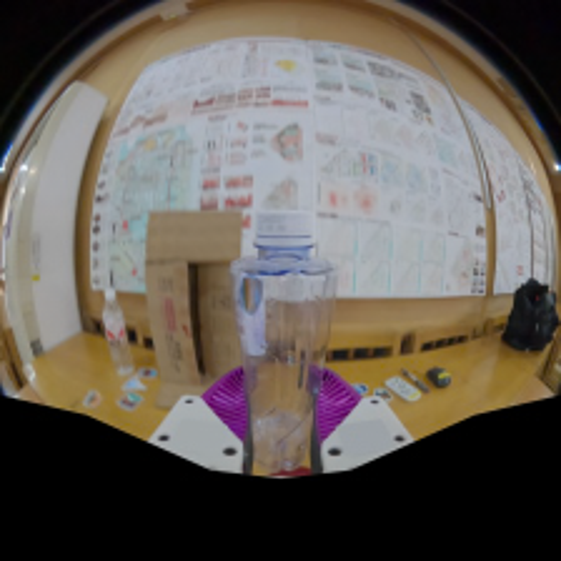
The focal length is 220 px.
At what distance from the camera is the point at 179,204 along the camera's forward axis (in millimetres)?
597

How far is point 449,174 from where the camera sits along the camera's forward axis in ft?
1.898

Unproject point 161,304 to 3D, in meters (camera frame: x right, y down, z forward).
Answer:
(-0.256, 0.053, 0.420)

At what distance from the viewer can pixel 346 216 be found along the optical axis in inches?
23.80

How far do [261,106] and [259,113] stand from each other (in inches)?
1.47

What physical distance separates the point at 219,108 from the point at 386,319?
91.8 centimetres

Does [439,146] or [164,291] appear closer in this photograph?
[164,291]

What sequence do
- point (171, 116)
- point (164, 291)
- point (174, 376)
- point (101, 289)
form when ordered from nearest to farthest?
1. point (164, 291)
2. point (174, 376)
3. point (171, 116)
4. point (101, 289)

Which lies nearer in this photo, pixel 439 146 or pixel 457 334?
pixel 439 146

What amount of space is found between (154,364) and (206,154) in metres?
0.656

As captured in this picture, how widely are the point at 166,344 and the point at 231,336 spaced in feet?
0.511

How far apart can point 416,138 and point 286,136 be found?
1.642 feet

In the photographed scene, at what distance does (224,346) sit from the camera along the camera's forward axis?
490 millimetres

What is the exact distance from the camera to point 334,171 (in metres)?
0.586

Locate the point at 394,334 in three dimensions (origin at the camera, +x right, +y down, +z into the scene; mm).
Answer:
(378, 182, 643)

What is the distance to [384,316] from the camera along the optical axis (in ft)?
2.166

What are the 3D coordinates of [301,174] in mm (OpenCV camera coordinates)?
(61, -308, 586)

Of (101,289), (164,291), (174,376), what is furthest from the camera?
(101,289)

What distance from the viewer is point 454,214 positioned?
0.600 m

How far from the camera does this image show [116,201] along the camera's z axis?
0.588 meters

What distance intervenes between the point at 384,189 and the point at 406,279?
0.299 m

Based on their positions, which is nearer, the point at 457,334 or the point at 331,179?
the point at 331,179

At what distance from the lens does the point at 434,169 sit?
57.8 centimetres
